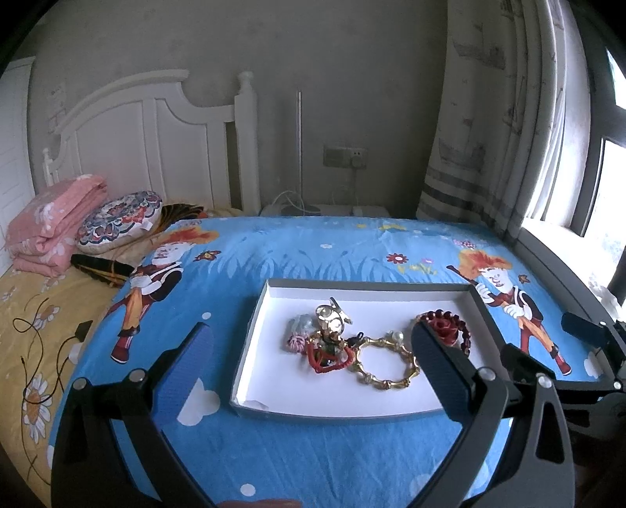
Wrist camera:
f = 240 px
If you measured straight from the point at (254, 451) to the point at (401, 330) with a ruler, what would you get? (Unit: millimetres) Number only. 212
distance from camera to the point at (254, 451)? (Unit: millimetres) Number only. 155
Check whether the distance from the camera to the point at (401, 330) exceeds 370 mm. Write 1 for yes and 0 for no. 0
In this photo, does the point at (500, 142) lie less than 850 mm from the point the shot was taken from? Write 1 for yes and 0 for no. 1
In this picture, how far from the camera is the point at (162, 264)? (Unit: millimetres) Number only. 368
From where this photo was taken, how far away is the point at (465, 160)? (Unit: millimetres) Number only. 590
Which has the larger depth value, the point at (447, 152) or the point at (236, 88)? point at (236, 88)
